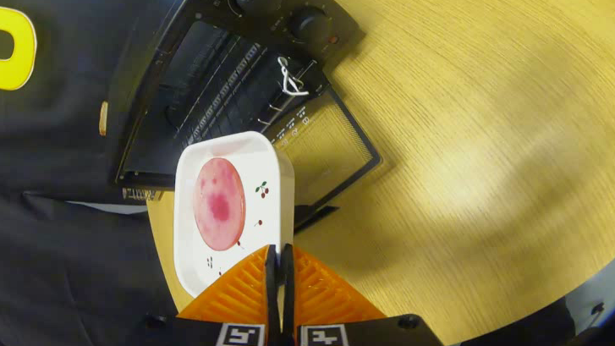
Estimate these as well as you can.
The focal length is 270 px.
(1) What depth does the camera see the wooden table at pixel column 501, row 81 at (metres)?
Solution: 0.167m
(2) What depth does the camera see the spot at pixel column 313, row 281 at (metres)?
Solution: 0.113m
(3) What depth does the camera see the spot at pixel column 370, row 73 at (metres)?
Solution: 0.265m
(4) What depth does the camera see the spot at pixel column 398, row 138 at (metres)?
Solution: 0.241m
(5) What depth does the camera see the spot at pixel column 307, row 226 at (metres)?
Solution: 0.311m
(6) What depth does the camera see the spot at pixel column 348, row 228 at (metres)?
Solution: 0.274m
